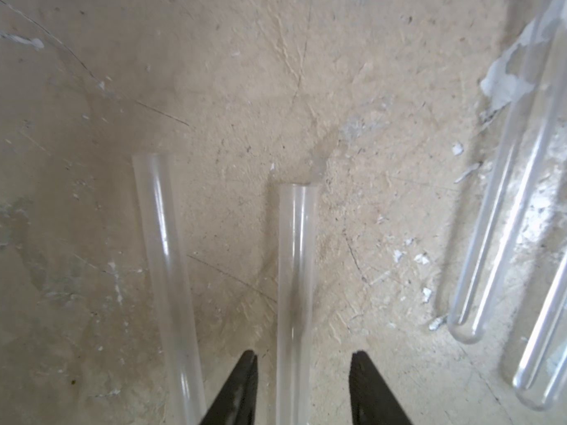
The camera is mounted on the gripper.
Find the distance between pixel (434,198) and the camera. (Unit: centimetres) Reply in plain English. It's roughly 10.9 cm from the lens.
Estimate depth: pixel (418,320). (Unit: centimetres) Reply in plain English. Roughly 11.6 cm from the viewpoint.
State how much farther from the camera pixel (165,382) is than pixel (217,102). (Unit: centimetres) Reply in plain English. Roughly 2.4 cm.
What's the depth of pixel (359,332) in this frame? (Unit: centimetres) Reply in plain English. Roughly 12.2 cm.
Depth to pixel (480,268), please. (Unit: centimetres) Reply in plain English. About 10.9 cm from the camera.
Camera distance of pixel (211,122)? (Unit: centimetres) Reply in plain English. About 12.1 cm.
